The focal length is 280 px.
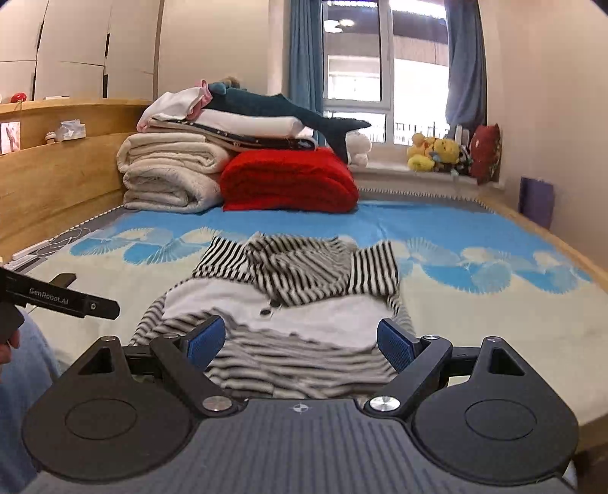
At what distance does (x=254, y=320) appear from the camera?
0.50 m

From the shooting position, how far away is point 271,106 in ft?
4.15

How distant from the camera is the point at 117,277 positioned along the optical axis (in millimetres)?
647

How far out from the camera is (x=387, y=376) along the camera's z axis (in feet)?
1.17

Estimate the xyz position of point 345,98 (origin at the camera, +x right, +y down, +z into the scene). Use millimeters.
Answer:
(408, -1383, 2242)

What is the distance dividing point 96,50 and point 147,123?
63.3cm

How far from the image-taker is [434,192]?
1.55m

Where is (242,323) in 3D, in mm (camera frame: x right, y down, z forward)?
(-101, 121, 491)

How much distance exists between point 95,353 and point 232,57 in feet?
6.38

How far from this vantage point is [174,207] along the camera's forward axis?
4.033 ft

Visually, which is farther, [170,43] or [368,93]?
[368,93]

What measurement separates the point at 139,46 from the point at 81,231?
1332 millimetres

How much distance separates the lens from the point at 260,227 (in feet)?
3.36

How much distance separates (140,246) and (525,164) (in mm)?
1969

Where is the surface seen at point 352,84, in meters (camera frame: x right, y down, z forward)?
(0.471, -1.515, 2.198)

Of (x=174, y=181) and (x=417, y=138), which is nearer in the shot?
(x=174, y=181)

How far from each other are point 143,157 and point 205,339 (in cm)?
146.7

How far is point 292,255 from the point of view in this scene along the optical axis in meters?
0.68

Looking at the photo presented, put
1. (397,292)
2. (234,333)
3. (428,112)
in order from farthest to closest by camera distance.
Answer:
1. (428,112)
2. (397,292)
3. (234,333)

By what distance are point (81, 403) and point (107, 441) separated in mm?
16

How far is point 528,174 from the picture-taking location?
1228mm

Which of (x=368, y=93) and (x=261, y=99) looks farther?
(x=368, y=93)

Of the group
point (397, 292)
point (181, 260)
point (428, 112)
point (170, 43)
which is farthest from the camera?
point (428, 112)
